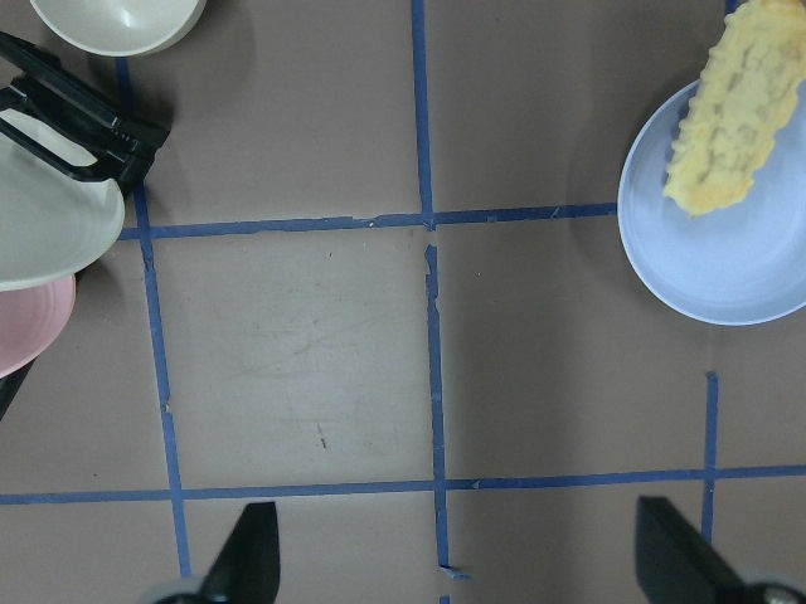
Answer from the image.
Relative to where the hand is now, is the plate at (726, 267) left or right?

For the plate at (726, 267), it's right.

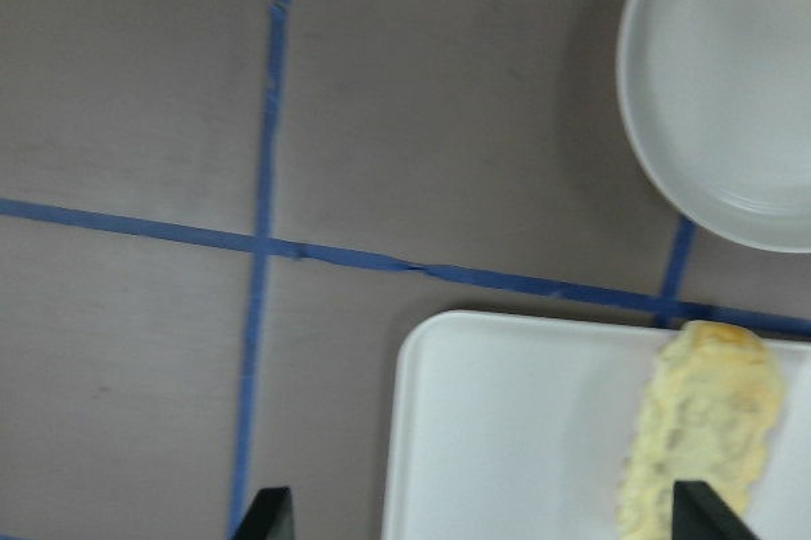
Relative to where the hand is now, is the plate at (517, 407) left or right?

For the plate at (517, 407), it's right.

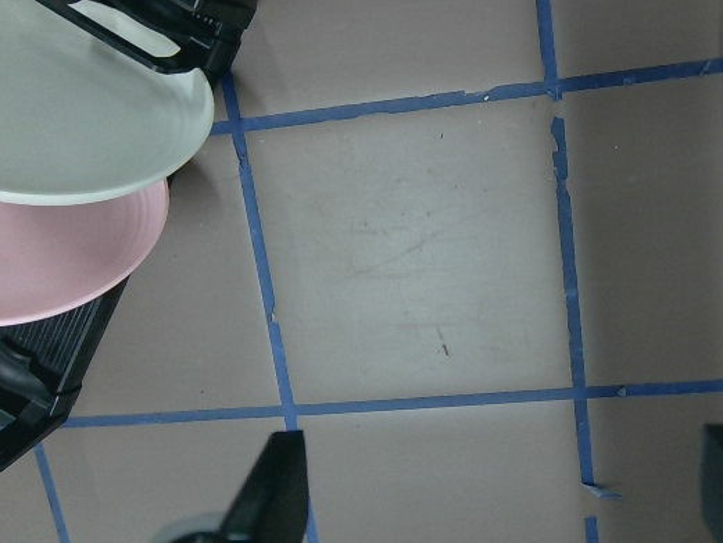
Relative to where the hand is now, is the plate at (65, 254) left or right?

For the plate at (65, 254), it's left.

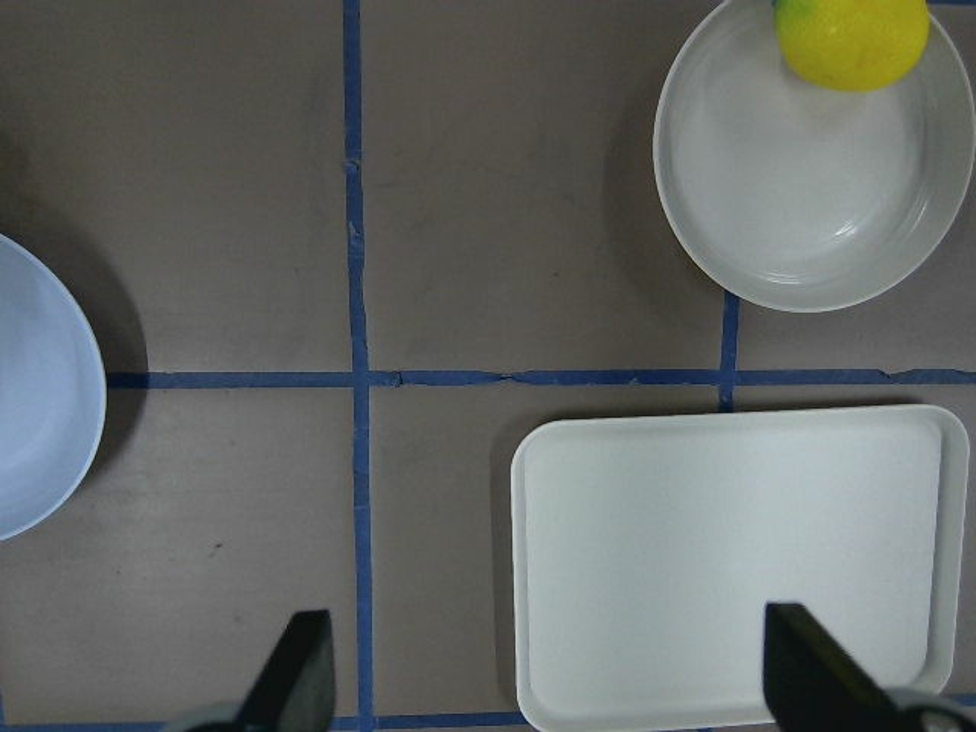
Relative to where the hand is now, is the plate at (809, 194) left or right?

For the plate at (809, 194), it's right.

